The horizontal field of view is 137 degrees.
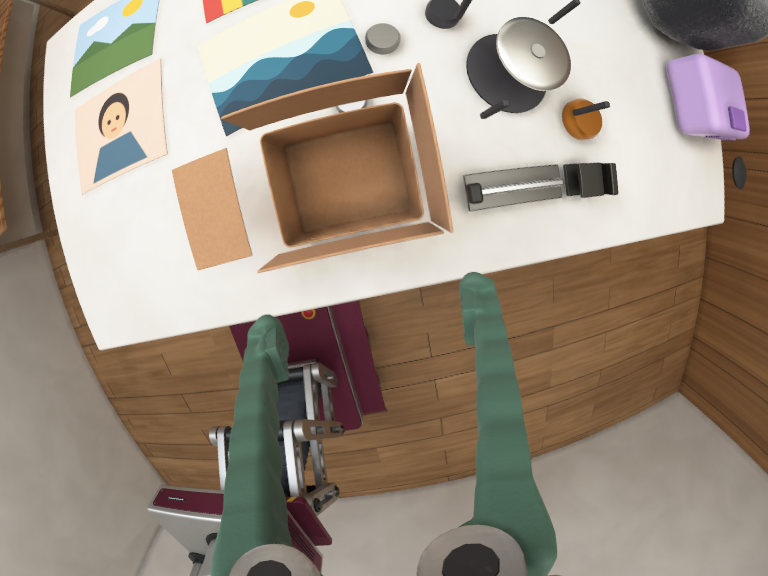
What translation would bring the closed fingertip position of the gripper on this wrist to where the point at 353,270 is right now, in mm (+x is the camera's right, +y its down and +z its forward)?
(-43, -43, 353)

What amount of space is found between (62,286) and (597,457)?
11.477 ft

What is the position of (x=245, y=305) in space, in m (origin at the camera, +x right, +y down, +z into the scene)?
(-0.248, 0.031, 0.537)

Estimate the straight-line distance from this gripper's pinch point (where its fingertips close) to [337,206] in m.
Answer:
0.354

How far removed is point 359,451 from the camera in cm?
161.5

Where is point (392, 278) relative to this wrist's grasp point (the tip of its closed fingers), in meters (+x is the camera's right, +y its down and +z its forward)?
(0.021, -0.030, 0.360)

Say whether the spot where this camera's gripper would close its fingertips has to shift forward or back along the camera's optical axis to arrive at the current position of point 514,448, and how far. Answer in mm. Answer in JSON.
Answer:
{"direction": "back", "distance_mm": 112}

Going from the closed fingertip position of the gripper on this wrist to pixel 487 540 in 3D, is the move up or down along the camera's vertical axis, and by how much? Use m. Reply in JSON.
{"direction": "down", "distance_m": 0.028}

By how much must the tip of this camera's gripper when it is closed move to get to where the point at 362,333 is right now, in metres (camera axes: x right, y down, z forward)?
(-0.072, 0.153, 0.994)

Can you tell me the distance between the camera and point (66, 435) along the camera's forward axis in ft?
3.428

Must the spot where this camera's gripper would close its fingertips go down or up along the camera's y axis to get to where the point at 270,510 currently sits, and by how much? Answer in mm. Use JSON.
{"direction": "down", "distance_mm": 37}

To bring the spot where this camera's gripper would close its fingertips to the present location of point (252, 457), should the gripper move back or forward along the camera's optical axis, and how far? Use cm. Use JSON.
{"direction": "back", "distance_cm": 9.9}

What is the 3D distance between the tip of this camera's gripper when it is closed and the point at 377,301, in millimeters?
1172

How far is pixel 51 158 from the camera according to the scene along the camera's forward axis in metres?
0.406

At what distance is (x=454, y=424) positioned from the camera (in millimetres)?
1581

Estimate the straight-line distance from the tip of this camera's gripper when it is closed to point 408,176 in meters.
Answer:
0.315

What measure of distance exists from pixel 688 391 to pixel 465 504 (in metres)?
1.920

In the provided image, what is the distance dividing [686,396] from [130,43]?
3.378m

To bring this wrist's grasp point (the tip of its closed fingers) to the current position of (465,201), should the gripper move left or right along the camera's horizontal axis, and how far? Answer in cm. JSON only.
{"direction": "right", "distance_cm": 14.0}

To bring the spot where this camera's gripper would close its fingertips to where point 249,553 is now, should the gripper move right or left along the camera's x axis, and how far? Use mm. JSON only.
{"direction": "left", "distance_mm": 19}
